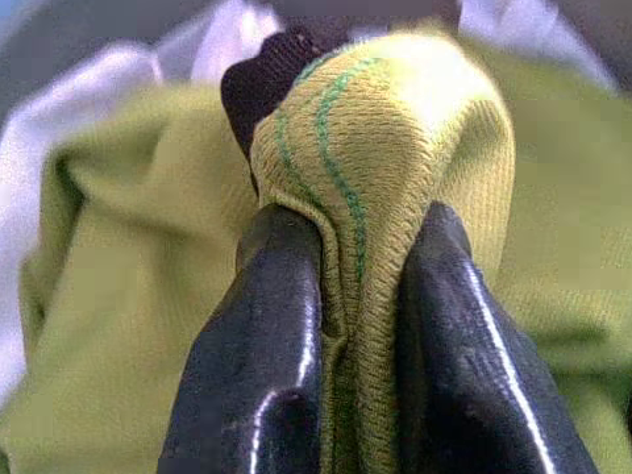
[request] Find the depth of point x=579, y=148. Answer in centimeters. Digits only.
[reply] 16.8
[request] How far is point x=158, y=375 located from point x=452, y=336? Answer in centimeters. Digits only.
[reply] 7.7
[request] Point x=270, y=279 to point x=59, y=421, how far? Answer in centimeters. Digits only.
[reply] 8.9
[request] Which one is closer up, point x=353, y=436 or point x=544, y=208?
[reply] point x=353, y=436
